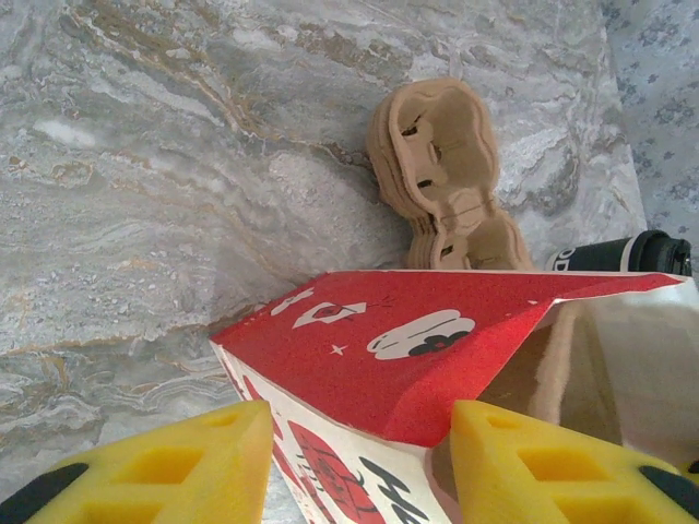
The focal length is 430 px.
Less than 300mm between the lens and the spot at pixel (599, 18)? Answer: No
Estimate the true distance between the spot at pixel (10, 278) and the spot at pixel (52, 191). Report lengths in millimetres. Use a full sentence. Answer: The actual distance between the spot at pixel (10, 278) and the spot at pixel (52, 191) is close to 59mm.
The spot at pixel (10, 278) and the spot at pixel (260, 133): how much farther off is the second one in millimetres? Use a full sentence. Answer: How much farther the spot at pixel (260, 133) is than the spot at pixel (10, 278) from the camera: 83mm.
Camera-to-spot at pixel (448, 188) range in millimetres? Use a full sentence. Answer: Judging by eye, the spot at pixel (448, 188) is 365mm from the camera.
